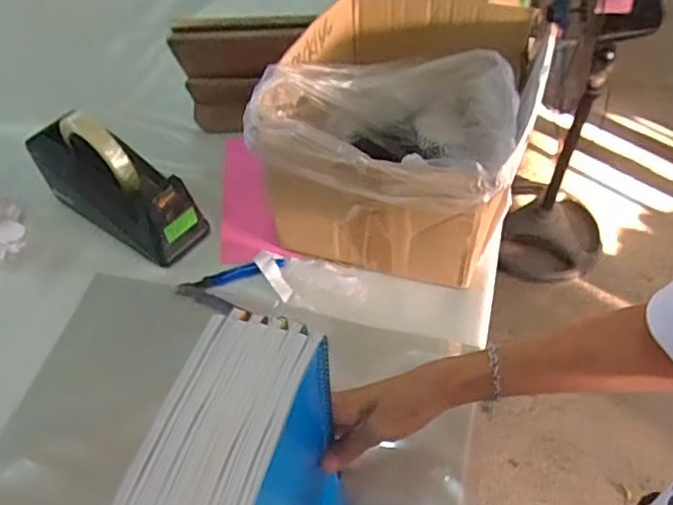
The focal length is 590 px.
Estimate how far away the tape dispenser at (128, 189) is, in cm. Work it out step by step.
Edge pixels: (36, 132), (198, 244)
Actual size ≈ 22.6 cm
Apparent size = √((198 - 36)² + (244 - 132)²) = 197 px
Distance from the camera = focal length · actual size / apparent size = 590 · 22.6 / 197 = 67.7 cm
